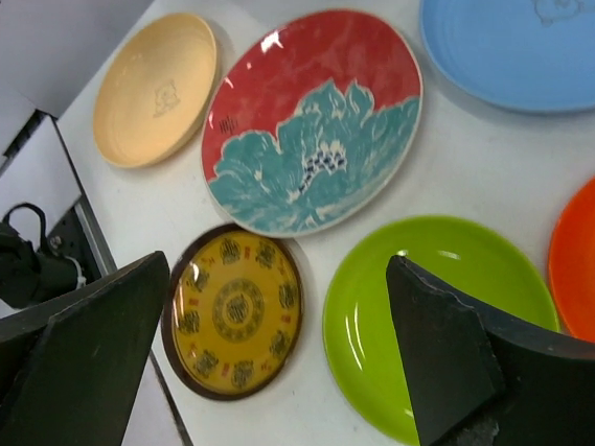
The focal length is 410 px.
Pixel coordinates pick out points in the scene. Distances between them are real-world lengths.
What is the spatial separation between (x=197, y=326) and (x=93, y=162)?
29.6 cm

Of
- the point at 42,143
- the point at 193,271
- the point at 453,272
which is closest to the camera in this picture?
the point at 453,272

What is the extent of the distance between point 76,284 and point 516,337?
18.84 inches

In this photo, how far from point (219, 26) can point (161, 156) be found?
0.175m

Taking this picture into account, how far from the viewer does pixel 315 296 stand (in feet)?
1.091

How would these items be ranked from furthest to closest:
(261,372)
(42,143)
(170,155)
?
(42,143) > (170,155) > (261,372)

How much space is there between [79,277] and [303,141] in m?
0.298

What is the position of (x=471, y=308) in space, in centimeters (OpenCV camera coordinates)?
(4.0, 2.0, 9.4)

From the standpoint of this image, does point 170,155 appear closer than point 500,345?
No

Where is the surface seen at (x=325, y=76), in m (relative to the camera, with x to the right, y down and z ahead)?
(0.026, -0.134, 0.373)

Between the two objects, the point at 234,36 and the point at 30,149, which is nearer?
the point at 234,36

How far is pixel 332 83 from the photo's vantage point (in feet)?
1.209

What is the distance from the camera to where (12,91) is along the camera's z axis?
1.932 feet

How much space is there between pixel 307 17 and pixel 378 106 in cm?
12.0

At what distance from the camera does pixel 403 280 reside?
13.2 cm

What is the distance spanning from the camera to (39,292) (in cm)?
41.6

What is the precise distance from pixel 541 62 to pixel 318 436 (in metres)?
0.316

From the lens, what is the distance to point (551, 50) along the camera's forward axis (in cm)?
28.8

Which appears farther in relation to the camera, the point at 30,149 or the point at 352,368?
the point at 30,149

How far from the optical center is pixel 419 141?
32.3cm

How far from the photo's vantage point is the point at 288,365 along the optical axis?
329 millimetres

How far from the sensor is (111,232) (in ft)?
1.576

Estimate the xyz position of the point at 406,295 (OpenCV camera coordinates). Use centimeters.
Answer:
(3.4, 2.3, 12.9)
